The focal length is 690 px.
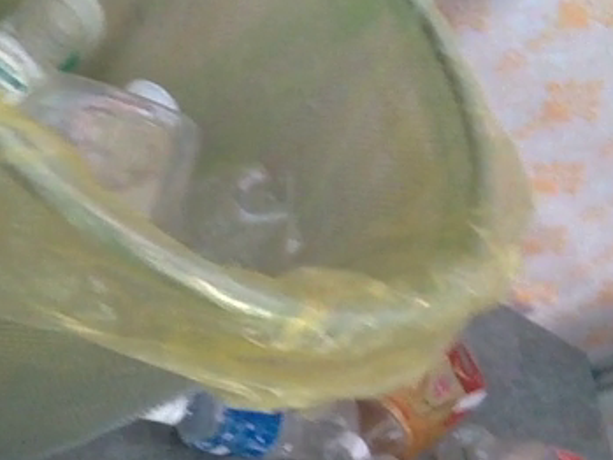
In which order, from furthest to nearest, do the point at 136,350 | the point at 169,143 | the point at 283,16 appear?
the point at 283,16 → the point at 169,143 → the point at 136,350

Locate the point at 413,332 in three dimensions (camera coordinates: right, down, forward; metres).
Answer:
(0.031, 0.031, 0.210)

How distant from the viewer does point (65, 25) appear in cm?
33.7

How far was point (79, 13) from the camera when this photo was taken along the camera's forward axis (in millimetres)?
341

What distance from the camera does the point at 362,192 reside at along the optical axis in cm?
34.5

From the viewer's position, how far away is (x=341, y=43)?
0.362 m

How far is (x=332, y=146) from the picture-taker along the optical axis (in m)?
0.366

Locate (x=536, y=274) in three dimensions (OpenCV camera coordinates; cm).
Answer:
(25.4, 5.2, 82.0)

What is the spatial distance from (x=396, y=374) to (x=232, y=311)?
7.1 centimetres

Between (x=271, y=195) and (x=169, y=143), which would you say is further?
(x=271, y=195)

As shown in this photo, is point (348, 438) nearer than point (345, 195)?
No

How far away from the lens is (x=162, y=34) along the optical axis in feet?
1.283

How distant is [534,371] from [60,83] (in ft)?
2.386

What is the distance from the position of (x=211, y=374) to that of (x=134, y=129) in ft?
0.275

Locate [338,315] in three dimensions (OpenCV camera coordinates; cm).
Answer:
(0.8, 2.3, 18.9)

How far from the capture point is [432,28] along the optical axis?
13.43 inches

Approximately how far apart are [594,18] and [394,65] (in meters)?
0.290

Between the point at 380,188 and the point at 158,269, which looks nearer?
the point at 158,269

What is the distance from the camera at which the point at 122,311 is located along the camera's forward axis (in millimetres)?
173

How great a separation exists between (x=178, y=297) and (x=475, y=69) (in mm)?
487

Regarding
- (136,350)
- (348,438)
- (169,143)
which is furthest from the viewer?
(348,438)

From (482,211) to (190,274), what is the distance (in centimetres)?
13.7

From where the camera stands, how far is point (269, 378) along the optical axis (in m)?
0.195
